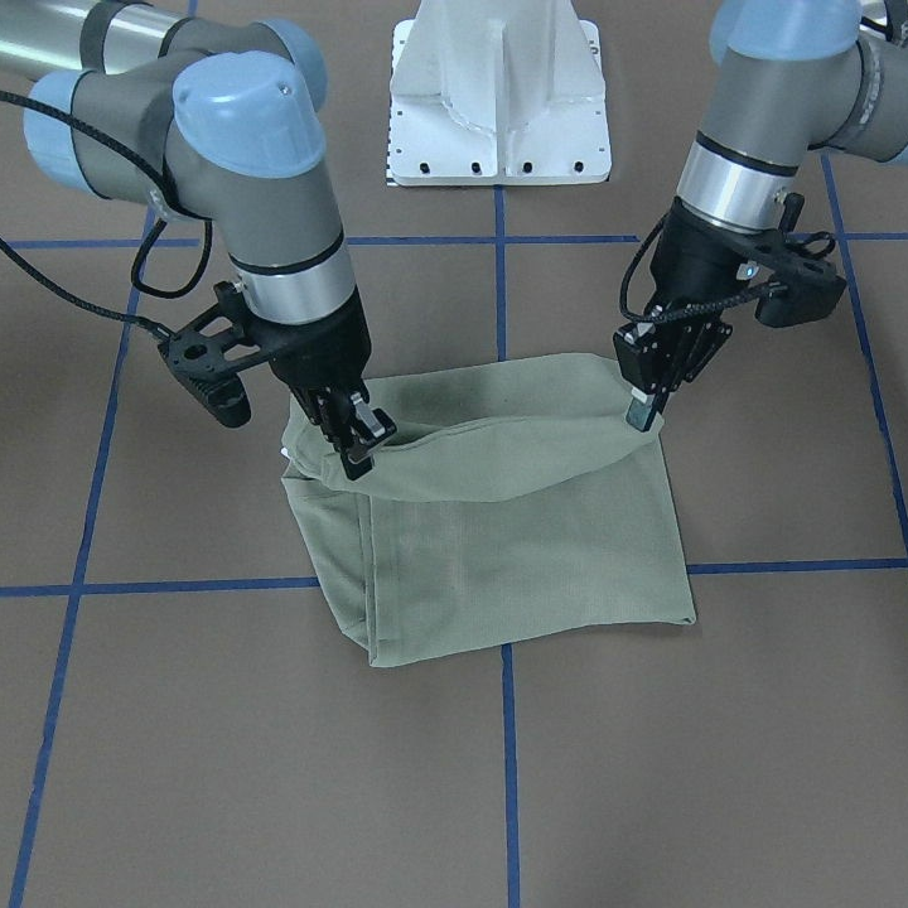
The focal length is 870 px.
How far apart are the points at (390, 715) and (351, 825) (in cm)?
9.4
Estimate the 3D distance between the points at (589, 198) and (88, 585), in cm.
67.2
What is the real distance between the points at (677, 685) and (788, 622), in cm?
12.5
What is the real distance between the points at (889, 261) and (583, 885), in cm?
74.7
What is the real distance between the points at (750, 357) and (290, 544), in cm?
51.9
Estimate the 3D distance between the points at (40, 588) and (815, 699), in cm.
72.3
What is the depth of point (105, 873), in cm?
71.2
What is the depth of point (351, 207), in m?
1.011
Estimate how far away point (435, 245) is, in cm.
99.0
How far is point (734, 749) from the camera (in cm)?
77.7
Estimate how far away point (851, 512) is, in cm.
87.9
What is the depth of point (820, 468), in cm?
89.3
